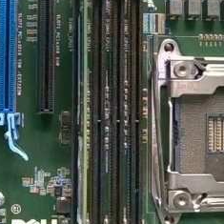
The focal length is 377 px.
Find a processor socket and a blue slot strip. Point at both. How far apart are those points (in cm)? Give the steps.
Processor socket: pixel (221, 130), depth ≈ 20.7 cm
Blue slot strip: pixel (9, 30), depth ≈ 19.6 cm
Offset across the image ≈ 12.7 cm
Depth offset = 20.7 - 19.6 = 1.1 cm
Straight-line distance = sqrt(offset across the image^2 + depth offset^2) = sqrt(12.7^2 + 1.1^2) = 12.7 cm
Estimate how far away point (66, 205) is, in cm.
20.2
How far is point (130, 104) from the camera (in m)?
0.204
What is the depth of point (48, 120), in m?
0.204
